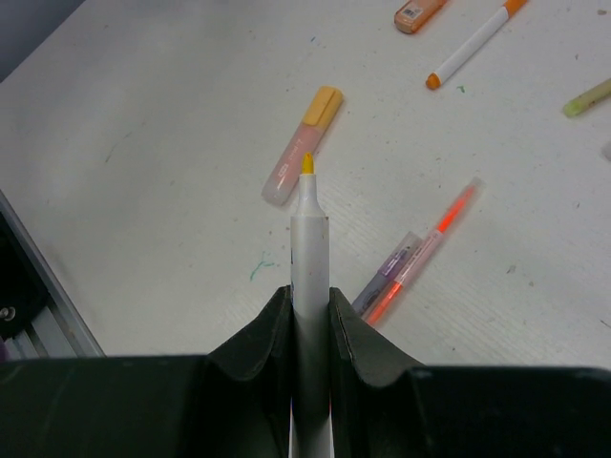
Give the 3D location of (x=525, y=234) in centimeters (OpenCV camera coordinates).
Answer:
(15.0, -0.1, 26.3)

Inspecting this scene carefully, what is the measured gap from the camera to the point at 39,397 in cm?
3.2

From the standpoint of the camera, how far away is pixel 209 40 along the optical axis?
0.420 meters

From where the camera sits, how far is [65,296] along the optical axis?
0.354 metres

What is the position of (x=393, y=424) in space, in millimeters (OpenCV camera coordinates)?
(9, 21, 42)

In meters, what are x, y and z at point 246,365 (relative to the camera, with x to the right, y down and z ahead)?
(-0.013, 0.026, 0.073)

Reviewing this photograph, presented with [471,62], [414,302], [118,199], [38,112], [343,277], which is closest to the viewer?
[414,302]

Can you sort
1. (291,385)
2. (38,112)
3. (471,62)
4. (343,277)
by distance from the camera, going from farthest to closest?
(38,112) > (471,62) > (343,277) > (291,385)

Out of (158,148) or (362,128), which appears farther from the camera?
(158,148)

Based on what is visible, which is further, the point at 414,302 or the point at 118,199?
the point at 118,199

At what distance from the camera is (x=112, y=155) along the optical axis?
0.402m

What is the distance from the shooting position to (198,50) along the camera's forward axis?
420 mm

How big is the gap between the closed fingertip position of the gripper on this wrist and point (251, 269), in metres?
0.170

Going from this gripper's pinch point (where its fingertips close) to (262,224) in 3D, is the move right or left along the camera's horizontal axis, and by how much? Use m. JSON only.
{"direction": "left", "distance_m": 0.042}

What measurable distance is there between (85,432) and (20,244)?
0.460m

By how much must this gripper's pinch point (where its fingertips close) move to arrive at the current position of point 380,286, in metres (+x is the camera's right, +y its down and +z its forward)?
(0.050, 0.020, 0.124)

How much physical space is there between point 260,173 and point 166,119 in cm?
13.8

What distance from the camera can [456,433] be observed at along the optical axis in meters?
0.030

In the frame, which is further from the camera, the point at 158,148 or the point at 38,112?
the point at 38,112

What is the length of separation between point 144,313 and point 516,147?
334 mm

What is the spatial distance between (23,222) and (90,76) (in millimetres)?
194

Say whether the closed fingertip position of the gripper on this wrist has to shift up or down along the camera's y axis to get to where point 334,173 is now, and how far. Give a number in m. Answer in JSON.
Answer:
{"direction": "up", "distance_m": 0.071}

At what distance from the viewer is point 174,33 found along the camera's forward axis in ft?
1.448

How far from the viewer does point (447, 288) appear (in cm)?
26.5

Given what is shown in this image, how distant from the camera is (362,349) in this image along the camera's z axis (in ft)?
0.279

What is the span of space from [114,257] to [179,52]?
245mm

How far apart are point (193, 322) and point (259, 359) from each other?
9.93 inches
